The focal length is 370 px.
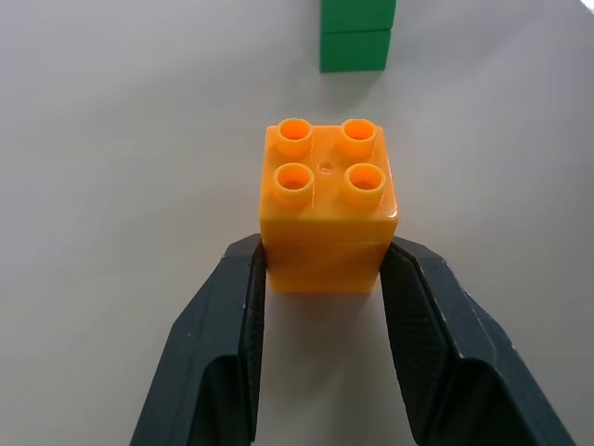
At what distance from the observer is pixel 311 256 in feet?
0.317

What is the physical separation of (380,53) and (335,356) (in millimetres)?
136

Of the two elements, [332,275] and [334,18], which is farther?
[334,18]

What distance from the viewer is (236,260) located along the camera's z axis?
8.2 cm

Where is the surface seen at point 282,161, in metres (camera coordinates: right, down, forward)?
(-0.004, -0.016, 0.093)

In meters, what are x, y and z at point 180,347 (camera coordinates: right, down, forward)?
(-0.020, 0.021, 0.062)

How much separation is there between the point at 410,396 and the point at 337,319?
0.028 m

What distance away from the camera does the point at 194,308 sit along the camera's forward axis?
0.221 ft

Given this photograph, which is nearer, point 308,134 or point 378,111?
point 308,134

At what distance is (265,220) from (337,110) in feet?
0.314

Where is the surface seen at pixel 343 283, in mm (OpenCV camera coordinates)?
(13, 17, 102)

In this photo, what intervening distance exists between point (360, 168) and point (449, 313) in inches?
1.45

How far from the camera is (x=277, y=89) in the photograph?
0.575ft

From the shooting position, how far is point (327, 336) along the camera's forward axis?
3.80 inches

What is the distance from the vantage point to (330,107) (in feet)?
0.538

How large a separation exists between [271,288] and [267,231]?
20mm

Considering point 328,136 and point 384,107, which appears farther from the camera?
point 384,107

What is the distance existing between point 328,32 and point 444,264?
4.90 inches

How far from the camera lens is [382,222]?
0.081m

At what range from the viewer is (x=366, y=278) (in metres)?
0.106

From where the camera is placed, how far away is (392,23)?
6.05 inches
